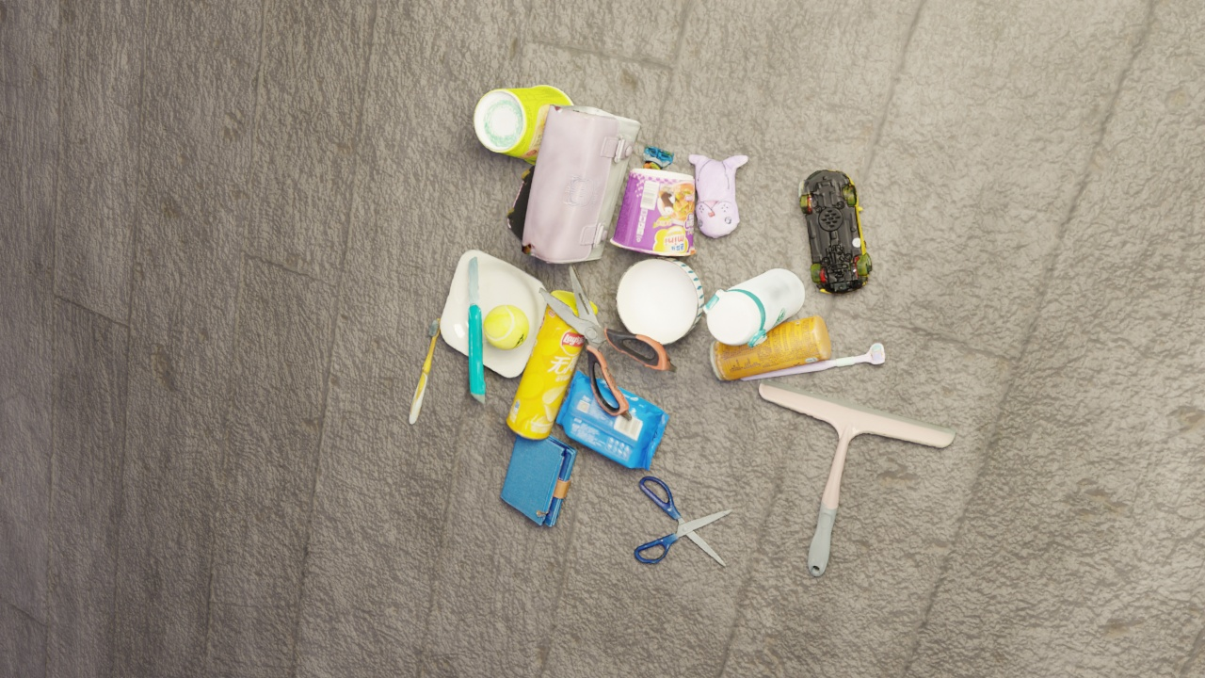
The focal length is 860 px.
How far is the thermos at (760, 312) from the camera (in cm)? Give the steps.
Edges: (708, 329), (805, 290)
Real span across the view: about 12.3 cm
Span in the image = sqrt((805 - 708)^2 + (329 - 290)^2) = 105 px
Depth = focal length * real span / span in the image = 860 * 12.3 / 105 = 100.7 cm
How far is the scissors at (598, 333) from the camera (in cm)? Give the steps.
Edges: (569, 272), (674, 367)
Real span across the view: about 19.0 cm
Span in the image = sqrt((674 - 569)^2 + (367 - 272)^2) = 142 px
Depth = focal length * real span / span in the image = 860 * 19.0 / 142 = 115.1 cm
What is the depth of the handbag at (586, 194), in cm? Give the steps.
Edges: (595, 108), (548, 263)
Real span across the view: about 21.4 cm
Span in the image = sqrt((595 - 548)^2 + (263 - 108)^2) = 162 px
Depth = focal length * real span / span in the image = 860 * 21.4 / 162 = 113.6 cm
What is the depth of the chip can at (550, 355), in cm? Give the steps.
Edges: (573, 293), (522, 437)
Real span across the view: about 22.1 cm
Span in the image = sqrt((573 - 522)^2 + (437 - 293)^2) = 153 px
Depth = focal length * real span / span in the image = 860 * 22.1 / 153 = 124.2 cm
